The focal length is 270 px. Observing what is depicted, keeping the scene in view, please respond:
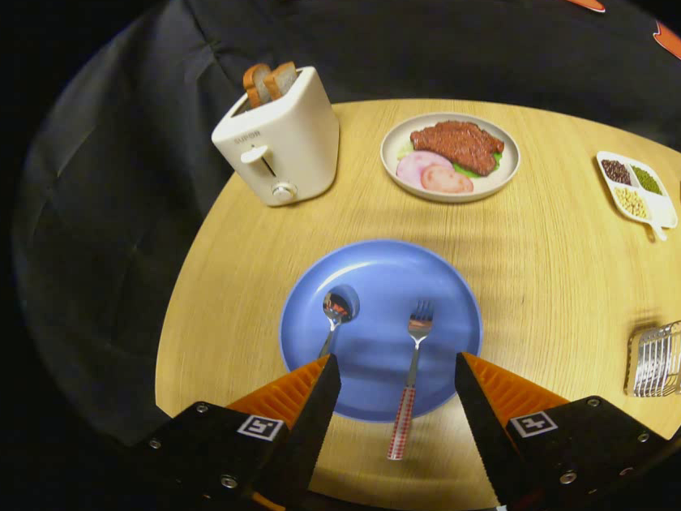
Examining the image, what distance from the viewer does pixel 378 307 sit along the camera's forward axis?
26.3 centimetres

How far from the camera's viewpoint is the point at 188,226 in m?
0.761

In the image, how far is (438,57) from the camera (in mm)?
404

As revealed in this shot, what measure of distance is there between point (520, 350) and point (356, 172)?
34.2cm

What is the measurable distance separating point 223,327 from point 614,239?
0.528 metres

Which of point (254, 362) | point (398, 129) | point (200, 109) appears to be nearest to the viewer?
point (254, 362)

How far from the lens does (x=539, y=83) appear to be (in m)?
0.341

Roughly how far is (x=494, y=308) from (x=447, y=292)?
5.3cm

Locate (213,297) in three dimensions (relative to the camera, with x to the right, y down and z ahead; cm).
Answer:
(-18.9, 6.8, 35.5)

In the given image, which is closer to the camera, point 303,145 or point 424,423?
point 424,423

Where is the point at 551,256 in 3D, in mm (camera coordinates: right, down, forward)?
(229, 2, 224)

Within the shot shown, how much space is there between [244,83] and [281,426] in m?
0.395

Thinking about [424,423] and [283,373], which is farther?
[283,373]

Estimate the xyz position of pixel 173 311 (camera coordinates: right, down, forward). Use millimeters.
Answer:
(-292, 107, 379)

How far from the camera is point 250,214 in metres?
0.406

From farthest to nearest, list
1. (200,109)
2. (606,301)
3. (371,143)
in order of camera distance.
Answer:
(200,109)
(371,143)
(606,301)

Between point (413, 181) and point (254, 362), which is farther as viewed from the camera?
point (413, 181)

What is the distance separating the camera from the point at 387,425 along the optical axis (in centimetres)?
21.1

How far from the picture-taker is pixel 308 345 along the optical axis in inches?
10.44

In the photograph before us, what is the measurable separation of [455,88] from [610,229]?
0.519 m

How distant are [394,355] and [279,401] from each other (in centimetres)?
16.2

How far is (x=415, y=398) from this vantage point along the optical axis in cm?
20.3

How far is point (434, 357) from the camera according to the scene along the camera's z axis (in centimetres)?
21.9
